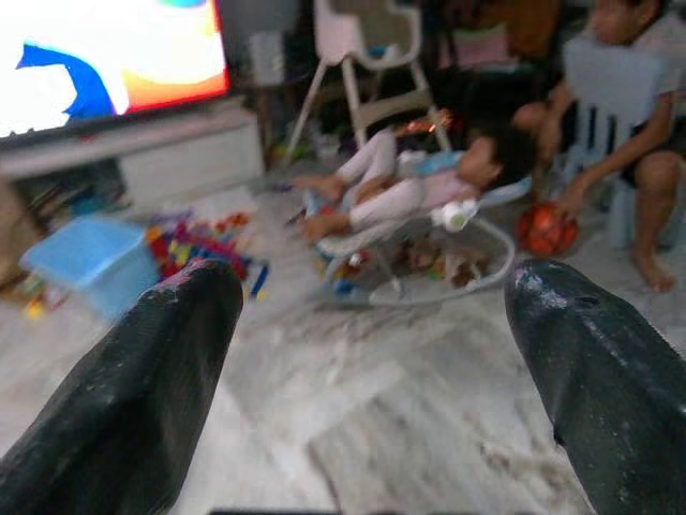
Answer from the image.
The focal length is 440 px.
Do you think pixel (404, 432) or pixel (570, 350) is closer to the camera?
Pixel (570, 350).
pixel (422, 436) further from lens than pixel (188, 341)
Yes.
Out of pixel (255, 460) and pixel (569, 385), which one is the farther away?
Pixel (255, 460).
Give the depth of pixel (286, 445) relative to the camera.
37.1 in.
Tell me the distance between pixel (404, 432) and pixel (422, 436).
1.6 in.
